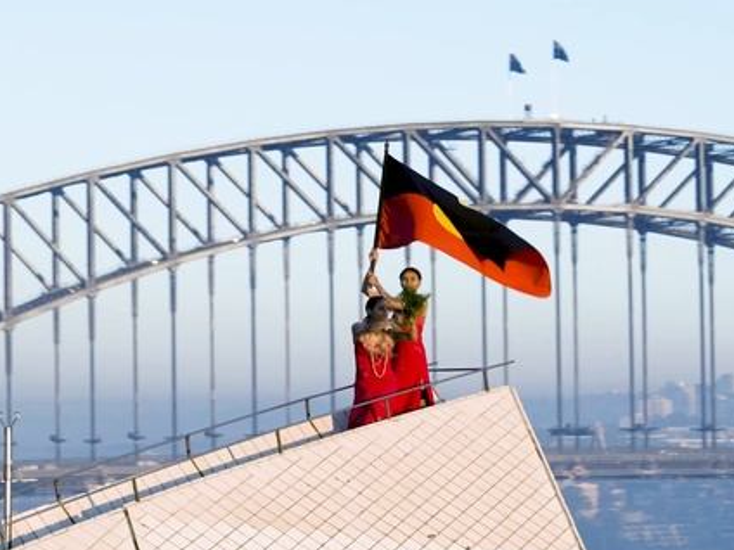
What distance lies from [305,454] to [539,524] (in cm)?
295

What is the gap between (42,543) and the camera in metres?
34.1

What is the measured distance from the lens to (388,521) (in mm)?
36101

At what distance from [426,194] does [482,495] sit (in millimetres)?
4445

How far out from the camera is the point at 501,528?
36.7 metres

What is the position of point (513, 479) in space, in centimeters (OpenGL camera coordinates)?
(175, -245, -3729)

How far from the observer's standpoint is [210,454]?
3853cm

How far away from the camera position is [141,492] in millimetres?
36560

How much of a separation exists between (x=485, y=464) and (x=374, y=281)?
2.62m

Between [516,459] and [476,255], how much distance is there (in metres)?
2.90

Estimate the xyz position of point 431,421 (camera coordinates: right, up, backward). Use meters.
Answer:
(0.78, -1.75, -37.23)

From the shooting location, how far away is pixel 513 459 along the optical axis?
123 ft

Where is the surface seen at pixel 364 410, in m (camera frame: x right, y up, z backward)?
(-0.03, -1.63, -37.35)

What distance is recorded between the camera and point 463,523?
120 ft

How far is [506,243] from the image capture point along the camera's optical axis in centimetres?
3872

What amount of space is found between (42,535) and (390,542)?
159 inches

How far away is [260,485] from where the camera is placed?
117 feet

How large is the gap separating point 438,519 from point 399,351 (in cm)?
215
